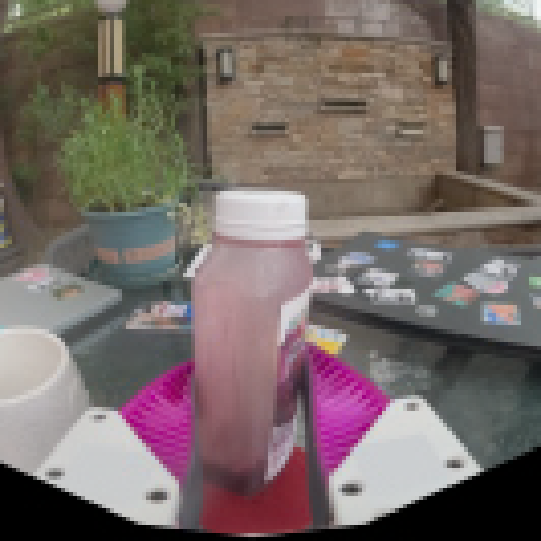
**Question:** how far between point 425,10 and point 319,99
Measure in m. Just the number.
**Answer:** 1.64

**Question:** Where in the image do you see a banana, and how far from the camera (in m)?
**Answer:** not found

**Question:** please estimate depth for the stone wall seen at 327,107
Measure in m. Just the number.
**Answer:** 2.99

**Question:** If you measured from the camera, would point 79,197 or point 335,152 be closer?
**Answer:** point 79,197

